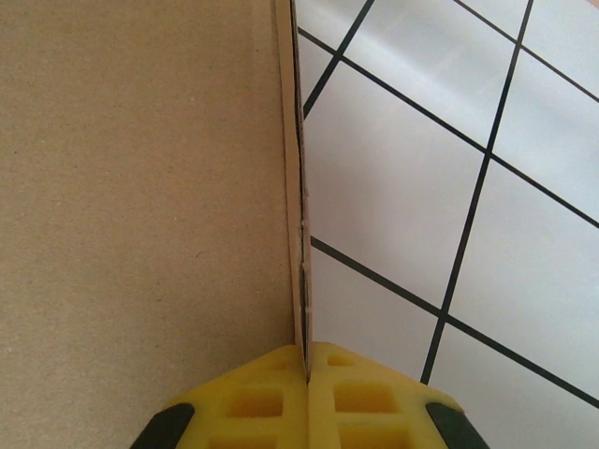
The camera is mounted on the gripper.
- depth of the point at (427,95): 20.6cm.
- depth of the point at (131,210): 13.0cm.
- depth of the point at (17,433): 10.7cm.
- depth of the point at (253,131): 15.5cm.
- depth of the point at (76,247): 12.3cm.
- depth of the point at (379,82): 19.8cm.
